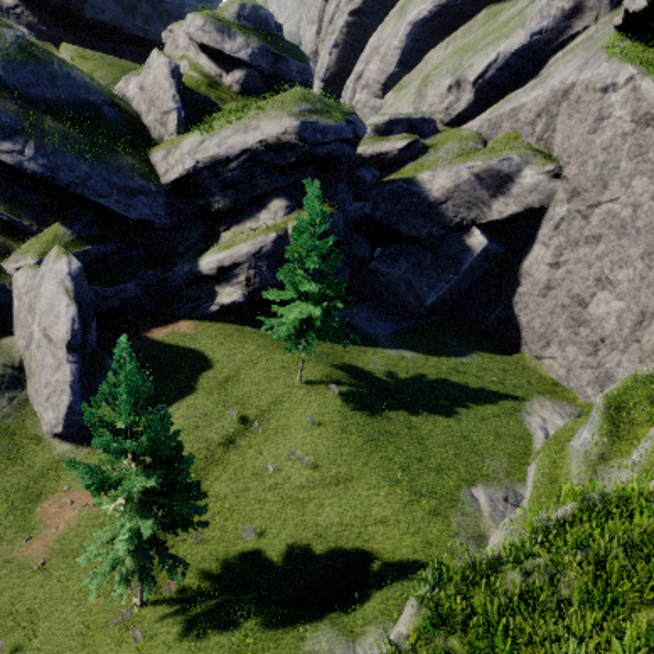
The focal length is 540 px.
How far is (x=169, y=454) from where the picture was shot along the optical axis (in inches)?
655

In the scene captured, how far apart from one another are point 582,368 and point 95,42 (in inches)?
1995

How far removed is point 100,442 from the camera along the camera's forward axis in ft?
49.6

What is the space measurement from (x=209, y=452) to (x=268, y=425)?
3.13m

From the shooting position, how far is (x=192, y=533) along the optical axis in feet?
76.7

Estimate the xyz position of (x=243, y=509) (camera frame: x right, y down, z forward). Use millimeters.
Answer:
(-3610, 8208, 24043)

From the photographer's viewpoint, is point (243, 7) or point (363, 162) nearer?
point (363, 162)

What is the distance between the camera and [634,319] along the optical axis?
1074 inches

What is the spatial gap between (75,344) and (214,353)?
23.9 ft

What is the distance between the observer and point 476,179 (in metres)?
33.6

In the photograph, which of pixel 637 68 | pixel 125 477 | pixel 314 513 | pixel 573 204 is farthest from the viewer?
pixel 573 204

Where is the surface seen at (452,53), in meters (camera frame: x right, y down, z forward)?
(10.77, -22.85, 45.87)

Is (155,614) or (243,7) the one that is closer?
(155,614)

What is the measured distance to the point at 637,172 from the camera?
2729cm

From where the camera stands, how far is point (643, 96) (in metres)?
27.0

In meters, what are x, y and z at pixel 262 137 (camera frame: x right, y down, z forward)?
(-3.25, -9.92, 29.61)

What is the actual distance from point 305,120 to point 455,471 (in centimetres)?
1956

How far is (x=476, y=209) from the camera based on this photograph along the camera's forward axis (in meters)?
34.6

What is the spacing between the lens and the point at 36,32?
51670 mm

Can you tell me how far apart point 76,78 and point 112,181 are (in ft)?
20.5

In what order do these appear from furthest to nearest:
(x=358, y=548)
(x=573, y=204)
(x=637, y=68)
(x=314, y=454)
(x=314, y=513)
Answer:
(x=573, y=204) > (x=637, y=68) > (x=314, y=454) > (x=314, y=513) > (x=358, y=548)

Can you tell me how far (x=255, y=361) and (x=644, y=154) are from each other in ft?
77.3

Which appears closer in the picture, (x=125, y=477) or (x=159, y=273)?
(x=125, y=477)
